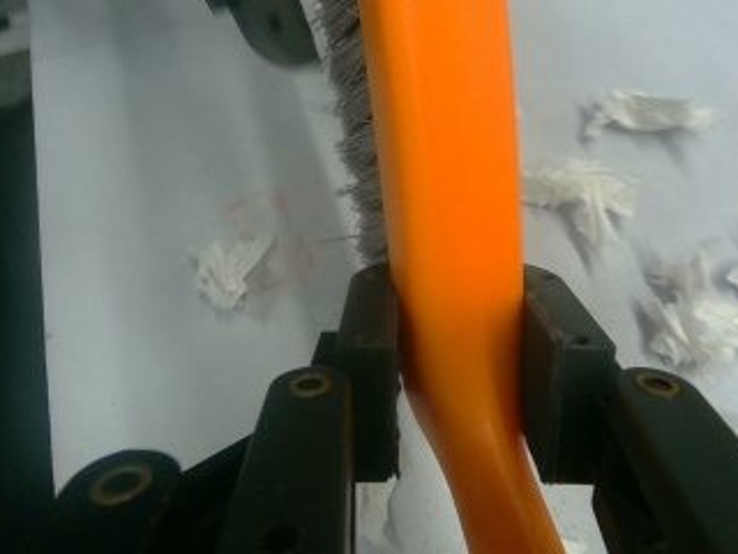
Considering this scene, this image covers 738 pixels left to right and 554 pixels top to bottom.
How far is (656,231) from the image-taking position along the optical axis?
0.670ft

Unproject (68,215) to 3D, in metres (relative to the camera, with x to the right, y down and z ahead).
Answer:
(-0.135, -0.028, 0.235)

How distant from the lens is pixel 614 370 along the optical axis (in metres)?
0.073

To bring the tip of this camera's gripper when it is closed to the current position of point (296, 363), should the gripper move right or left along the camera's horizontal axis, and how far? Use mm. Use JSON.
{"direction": "left", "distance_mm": 46}

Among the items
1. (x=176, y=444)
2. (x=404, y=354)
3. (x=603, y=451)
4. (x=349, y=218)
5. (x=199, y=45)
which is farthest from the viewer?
(x=199, y=45)

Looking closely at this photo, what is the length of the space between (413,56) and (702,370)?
0.177 m

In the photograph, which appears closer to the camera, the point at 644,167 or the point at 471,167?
the point at 471,167

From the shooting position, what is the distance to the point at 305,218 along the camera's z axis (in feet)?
0.734

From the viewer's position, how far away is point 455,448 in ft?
0.296

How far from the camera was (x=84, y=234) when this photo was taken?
0.759ft

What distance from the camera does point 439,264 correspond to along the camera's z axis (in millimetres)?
85

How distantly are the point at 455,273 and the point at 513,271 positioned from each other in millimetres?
10

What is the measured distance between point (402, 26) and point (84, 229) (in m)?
0.204

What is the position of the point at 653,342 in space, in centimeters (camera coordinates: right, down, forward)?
(11.2, 2.6, 18.8)

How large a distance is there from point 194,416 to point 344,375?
0.474 feet

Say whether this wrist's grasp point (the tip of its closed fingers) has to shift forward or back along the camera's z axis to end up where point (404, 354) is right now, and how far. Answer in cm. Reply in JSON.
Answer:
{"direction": "back", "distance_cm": 1.8}

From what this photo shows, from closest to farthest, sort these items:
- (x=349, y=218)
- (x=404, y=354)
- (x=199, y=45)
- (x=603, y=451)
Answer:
(x=603, y=451), (x=404, y=354), (x=349, y=218), (x=199, y=45)

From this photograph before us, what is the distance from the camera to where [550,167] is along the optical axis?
210 millimetres

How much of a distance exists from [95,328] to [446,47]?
19.5 centimetres

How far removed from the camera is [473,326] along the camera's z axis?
0.283 feet

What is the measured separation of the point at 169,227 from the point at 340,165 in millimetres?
81

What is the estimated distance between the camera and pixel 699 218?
0.204 metres

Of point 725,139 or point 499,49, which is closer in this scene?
point 499,49

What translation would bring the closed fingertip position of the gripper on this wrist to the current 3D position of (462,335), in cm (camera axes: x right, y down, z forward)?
(-0.1, 0.2, -2.5)

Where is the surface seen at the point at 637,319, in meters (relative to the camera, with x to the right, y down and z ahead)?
(0.108, 0.017, 0.193)

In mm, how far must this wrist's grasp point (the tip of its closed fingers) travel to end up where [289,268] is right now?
117

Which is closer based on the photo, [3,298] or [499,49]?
[499,49]
